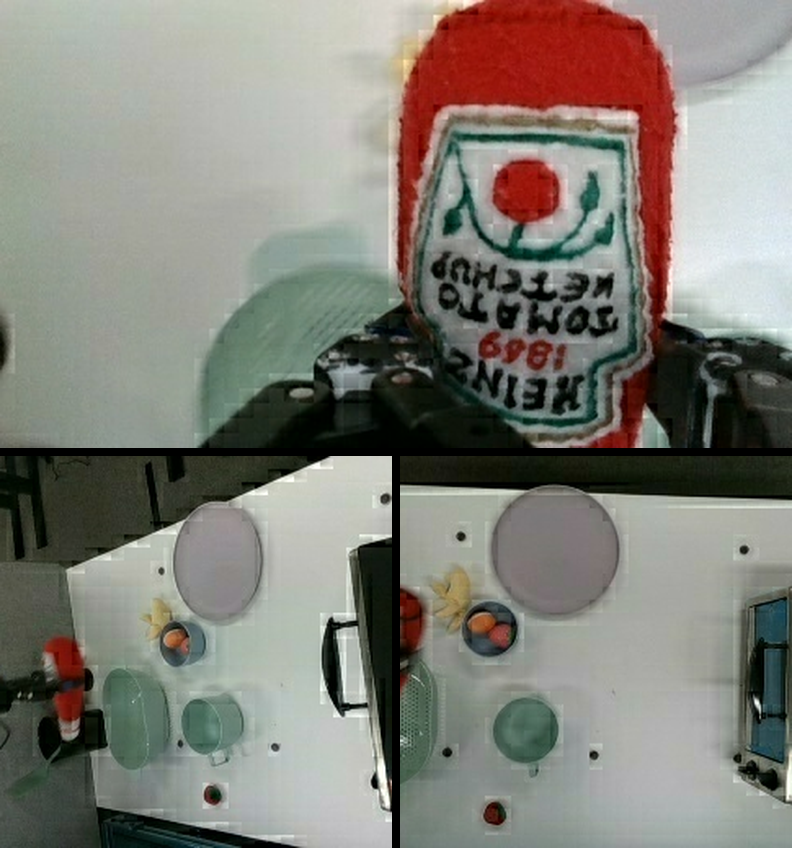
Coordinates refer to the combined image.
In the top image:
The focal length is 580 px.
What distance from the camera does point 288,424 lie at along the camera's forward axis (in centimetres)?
9.2

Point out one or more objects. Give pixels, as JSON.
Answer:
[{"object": "bottle", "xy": [531, 232]}]

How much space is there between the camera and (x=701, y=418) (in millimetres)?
120

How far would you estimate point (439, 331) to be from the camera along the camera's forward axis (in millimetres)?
132

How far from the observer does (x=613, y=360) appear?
0.132 meters
